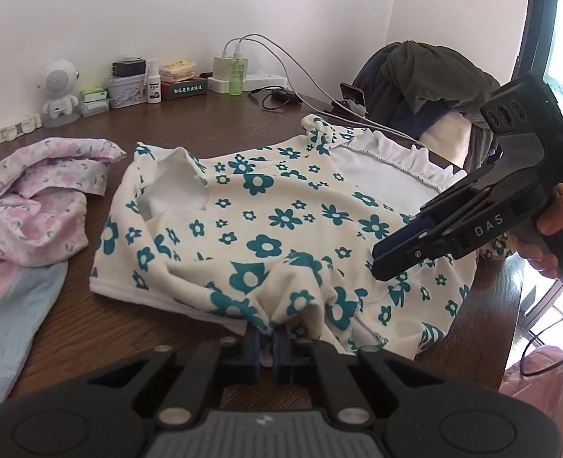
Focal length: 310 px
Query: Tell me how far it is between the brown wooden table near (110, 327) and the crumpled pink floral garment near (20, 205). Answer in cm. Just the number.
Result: 14.3
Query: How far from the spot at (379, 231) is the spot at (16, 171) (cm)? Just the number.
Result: 34.9
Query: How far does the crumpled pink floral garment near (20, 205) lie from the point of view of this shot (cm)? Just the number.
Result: 19.0
